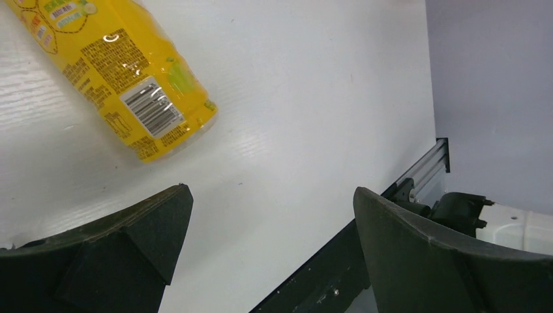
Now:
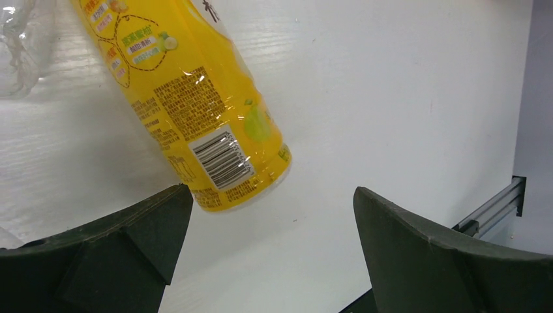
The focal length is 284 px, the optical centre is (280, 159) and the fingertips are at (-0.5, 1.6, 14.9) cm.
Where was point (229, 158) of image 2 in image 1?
[159, 106]
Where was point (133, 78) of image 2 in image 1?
[60, 42]
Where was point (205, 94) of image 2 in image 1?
[129, 52]
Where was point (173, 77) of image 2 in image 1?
[96, 37]
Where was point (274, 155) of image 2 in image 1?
[200, 105]
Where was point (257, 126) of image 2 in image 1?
[181, 80]
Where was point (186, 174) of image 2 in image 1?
[123, 129]
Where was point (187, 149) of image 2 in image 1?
[119, 101]
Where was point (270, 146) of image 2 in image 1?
[195, 97]
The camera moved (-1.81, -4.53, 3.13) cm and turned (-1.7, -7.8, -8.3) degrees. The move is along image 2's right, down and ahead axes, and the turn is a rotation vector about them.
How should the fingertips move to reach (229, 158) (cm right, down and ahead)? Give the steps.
Same point in image 1: (159, 106)
Lens distortion: small
Corrected for the turn = (159, 106) rotated by (1.7, 7.8, 8.3) degrees = (211, 86)
Shift in y = 86 - 158 = -72 px
Pixels from centre = 86 - 159 = -73 px
Depth = (focal length * move down - pixels from centre * move ahead) / shift = (284 * (-4.53) - (-73) * 3.13) / (-72) = (-1286.52 - (-228.49)) / (-72) = -1058.03 / (-72) = 14.7 cm
Right of the camera = (x - centre x) * depth / focal length = (229 - 280) * 14.7 / 284 = -2.6 cm
Down from the camera = (y - centre y) * depth / focal length = (158 - 159) * 14.7 / 284 = -0.1 cm
Offset = (right, down, depth) - fingertips = (-2.6, -0.1, 14.7) - (-0.5, 1.6, 14.9) = (-2.1, -1.7, -0.2) cm
Is that point where the fingertips would close? maybe
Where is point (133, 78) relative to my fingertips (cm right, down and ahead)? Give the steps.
Same point in image 1: (60, 42)
Lens distortion: small
Corrected for the turn = (60, 42) rotated by (1.7, 7.8, 8.3) degrees = (131, 17)
Shift in y = 17 - 78 = -61 px
Pixels from centre = 17 - 159 = -142 px
Depth = (focal length * move down - pixels from centre * move ahead) / shift = (284 * (-4.53) - (-142) * 3.13) / (-61) = (-1286.52 - (-444.46)) / (-61) = -842.06 / (-61) = 13.8 cm
Right of the camera = (x - centre x) * depth / focal length = (133 - 280) * 13.8 / 284 = -7.1 cm
Down from the camera = (y - centre y) * depth / focal length = (78 - 159) * 13.8 / 284 = -3.9 cm
Offset = (right, down, depth) - fingertips = (-7.1, -3.9, 13.8) - (-0.5, 1.6, 14.9) = (-6.6, -5.5, -1.1) cm
Is that point where the fingertips would close? no
